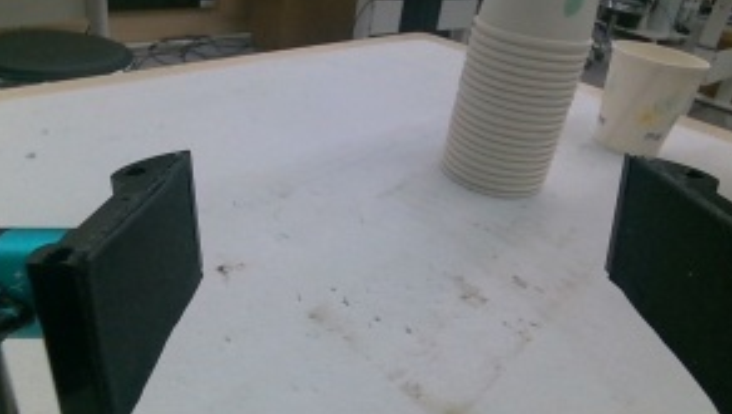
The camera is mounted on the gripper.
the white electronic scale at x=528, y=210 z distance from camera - white electronic scale not visible
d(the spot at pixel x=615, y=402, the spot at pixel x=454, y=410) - 67 millimetres
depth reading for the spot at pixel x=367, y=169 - 362 millimetres
